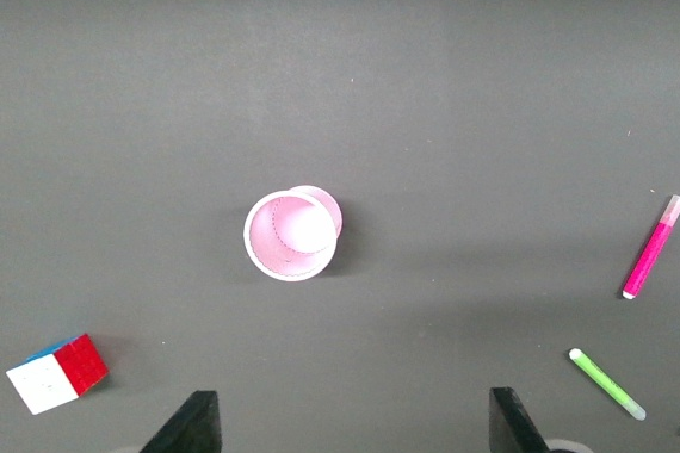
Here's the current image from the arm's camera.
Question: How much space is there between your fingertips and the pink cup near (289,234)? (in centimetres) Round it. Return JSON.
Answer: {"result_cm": 40}

